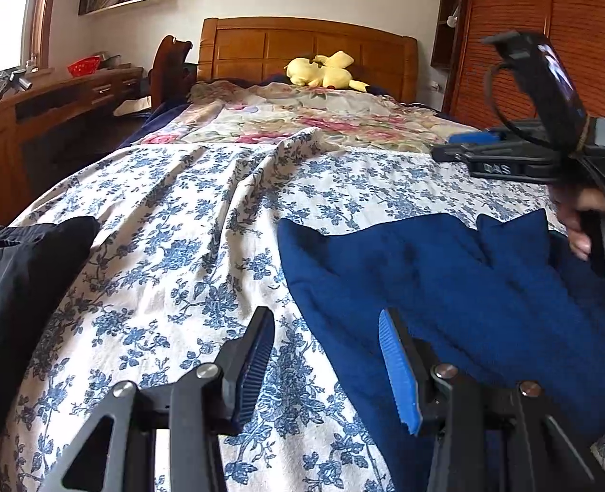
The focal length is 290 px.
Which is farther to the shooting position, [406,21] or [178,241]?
[406,21]

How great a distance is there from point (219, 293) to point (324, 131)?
75.5 cm

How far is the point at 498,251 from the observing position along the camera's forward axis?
30.6 cm

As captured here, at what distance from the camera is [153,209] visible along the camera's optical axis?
38.8 centimetres

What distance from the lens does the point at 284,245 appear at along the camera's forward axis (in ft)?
0.95

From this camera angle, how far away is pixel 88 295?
0.23 metres

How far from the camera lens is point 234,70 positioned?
1529 mm

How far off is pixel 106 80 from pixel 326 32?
1347mm

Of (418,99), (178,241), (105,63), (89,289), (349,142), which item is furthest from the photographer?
(418,99)

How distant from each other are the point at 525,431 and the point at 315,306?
19.0cm

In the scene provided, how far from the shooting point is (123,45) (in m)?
1.37

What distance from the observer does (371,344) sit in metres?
0.20

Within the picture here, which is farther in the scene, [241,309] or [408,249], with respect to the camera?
[408,249]

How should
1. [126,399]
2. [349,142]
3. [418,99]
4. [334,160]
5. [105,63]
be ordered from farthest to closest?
[418,99] > [105,63] > [349,142] > [334,160] > [126,399]

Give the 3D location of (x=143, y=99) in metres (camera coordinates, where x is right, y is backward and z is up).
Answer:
(-0.845, -1.225, 0.744)

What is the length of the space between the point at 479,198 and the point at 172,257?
55.8 cm

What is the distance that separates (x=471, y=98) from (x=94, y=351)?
1.83 metres

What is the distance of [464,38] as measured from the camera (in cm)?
122.2

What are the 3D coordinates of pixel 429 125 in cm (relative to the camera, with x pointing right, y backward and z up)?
(55.3, -113.0, 53.4)

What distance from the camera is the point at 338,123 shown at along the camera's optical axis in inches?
40.20

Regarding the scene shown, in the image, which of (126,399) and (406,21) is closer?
(126,399)

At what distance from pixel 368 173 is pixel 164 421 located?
1.870ft

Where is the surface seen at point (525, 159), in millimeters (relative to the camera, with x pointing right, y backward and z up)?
(139, -139, 54)
